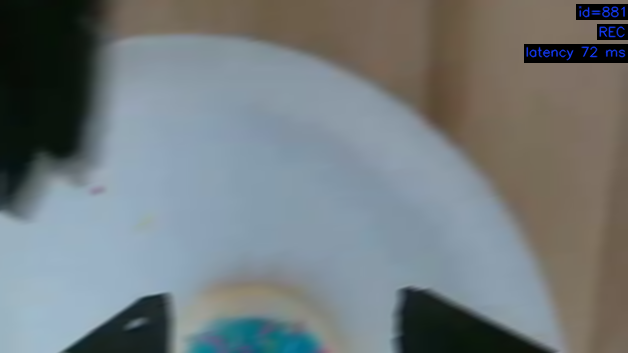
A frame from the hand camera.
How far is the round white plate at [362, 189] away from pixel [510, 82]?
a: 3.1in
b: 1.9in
b

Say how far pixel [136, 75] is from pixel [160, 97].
0.4in.

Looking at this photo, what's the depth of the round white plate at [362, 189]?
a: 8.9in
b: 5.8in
b

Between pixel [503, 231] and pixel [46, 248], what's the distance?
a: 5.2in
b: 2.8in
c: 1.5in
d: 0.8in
a

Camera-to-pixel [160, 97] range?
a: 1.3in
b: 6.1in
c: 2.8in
b

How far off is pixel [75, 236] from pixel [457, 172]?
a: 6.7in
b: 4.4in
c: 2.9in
b

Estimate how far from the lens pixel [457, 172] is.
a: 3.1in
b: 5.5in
b

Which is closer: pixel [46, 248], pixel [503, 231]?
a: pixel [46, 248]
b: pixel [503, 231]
b

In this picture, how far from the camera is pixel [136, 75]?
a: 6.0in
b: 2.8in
a

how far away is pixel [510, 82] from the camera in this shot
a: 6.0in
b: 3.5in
a

